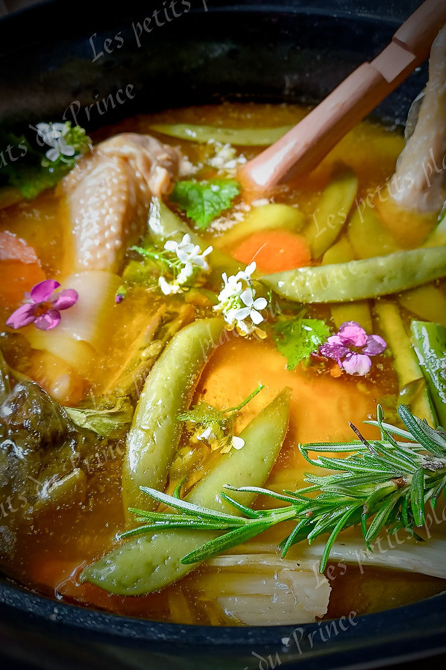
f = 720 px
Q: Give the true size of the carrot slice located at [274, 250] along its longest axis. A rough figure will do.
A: 1 inch.
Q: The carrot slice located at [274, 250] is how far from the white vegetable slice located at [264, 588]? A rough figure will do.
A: 5 inches.
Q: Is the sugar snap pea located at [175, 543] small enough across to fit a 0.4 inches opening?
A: No.
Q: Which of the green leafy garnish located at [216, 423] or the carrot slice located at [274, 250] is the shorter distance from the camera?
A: The green leafy garnish.
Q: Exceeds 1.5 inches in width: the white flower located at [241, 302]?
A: No.
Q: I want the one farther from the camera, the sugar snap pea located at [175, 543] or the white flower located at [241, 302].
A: The white flower.
